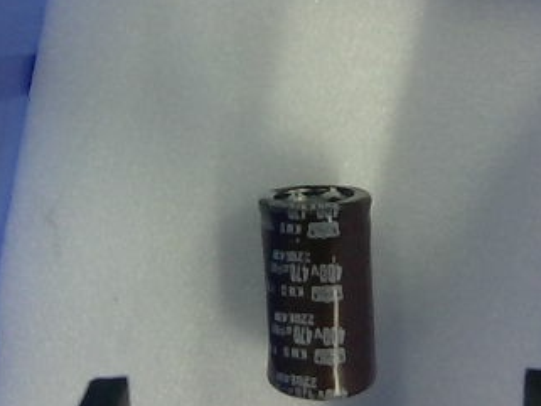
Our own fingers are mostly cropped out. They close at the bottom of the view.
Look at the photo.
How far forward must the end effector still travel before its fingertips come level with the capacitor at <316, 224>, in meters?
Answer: Roughly 0.046 meters.
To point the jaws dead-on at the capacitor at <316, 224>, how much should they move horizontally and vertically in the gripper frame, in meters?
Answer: 0.001 meters to the right; 0.026 meters up.
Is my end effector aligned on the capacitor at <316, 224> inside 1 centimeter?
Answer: Nope.
